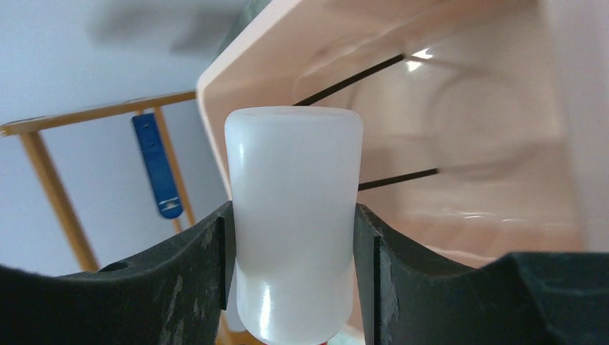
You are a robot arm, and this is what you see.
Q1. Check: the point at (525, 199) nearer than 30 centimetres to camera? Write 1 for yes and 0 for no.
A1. 1

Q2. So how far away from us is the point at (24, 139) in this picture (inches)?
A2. 12.8 inches.

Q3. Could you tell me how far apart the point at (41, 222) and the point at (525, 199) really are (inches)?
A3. 29.6 inches.

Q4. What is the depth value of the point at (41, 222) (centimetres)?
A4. 57.7 centimetres.

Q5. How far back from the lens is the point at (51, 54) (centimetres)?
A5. 41.8 centimetres.

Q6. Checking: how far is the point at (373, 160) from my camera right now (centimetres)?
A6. 34.0 centimetres.

